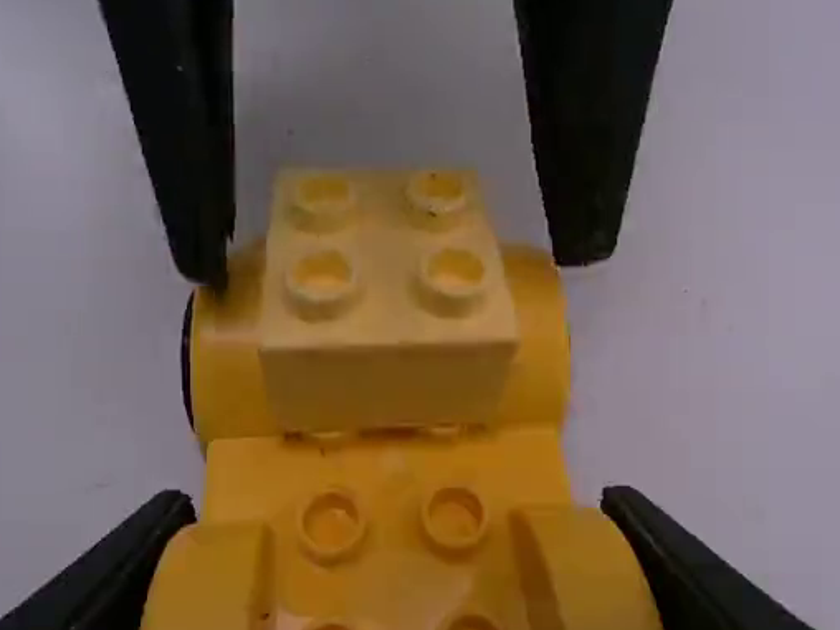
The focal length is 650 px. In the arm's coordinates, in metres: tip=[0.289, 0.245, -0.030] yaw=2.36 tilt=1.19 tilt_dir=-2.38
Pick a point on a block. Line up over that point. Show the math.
Block: at (389, 331)
Going straight down, the gripper lands at: (405, 528)
Offset right in the picture ≈ -0.003 m
Offset up in the picture ≈ 0.012 m
Picture right, in the arm's axes = (cos(yaw), sin(yaw)) = (cos(2.36), sin(2.36)) = (-0.710, 0.704)
Picture up, in the arm's axes = (-sin(yaw), cos(yaw)) = (-0.704, -0.710)
Move = offset right * picture right + offset up * picture up = -0.003 * (-0.710, 0.704) + 0.012 * (-0.704, -0.710) = (-0.006, -0.011) m
Target = tip + move = (0.289, 0.245) + (-0.006, -0.011) = (0.283, 0.234) m
Distance to move = sqrt((-0.006)^2 + (-0.011)^2) = 0.013 m
Lined up before moving (within 0.02 m)? 0.013 < 0.02, so yes
